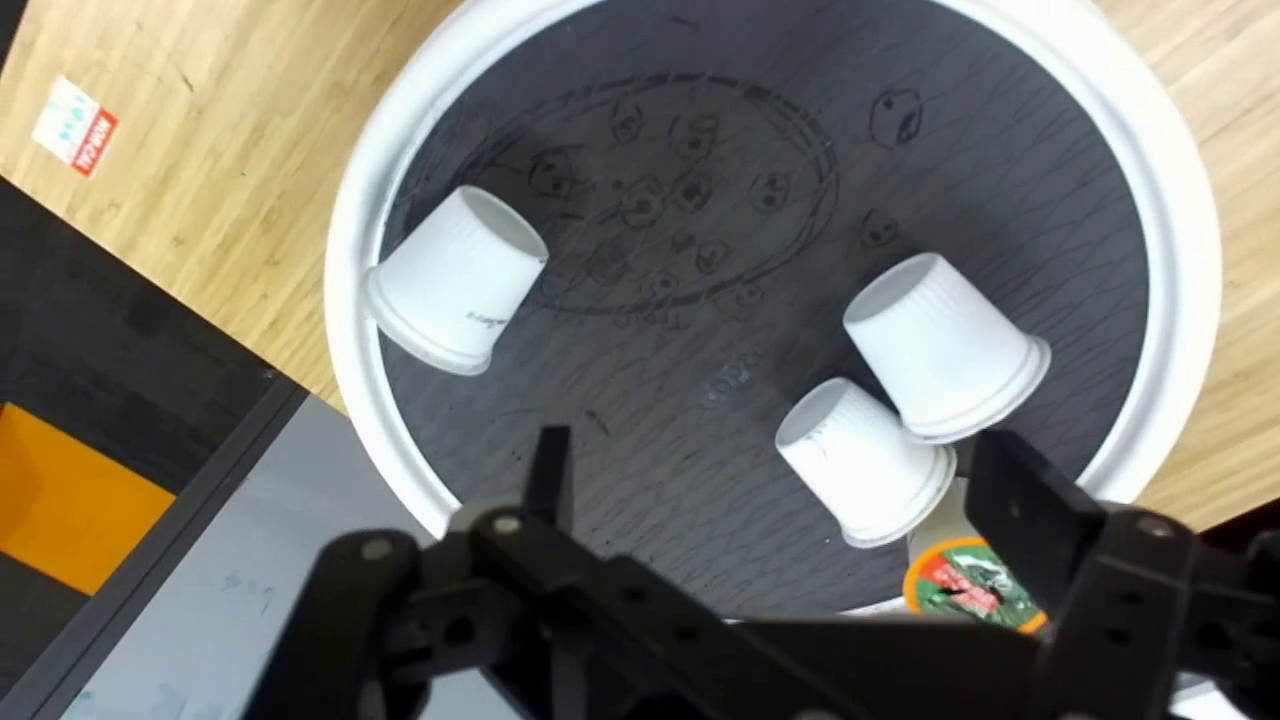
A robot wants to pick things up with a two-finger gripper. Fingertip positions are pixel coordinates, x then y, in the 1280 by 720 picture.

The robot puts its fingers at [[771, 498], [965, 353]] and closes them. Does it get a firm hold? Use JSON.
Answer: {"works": false, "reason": "finger_hits_object"}

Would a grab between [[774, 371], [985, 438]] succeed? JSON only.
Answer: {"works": true}

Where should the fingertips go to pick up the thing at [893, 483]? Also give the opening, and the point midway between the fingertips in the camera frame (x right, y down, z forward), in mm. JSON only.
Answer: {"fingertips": [[811, 332], [976, 421]], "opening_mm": 68, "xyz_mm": [87, 5, 249]}

